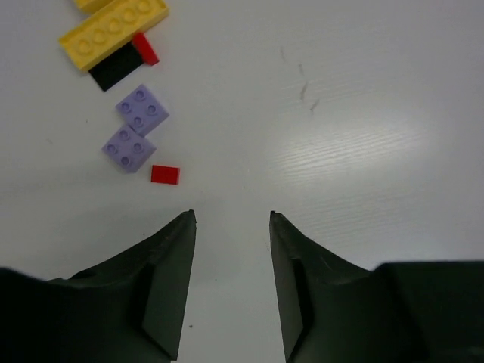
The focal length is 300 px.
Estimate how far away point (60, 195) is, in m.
0.27
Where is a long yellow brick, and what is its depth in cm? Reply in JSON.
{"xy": [103, 33], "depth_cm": 25.7}
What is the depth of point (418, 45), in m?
0.28
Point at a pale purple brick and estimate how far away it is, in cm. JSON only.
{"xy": [140, 109], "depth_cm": 25.7}
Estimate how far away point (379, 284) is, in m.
0.04
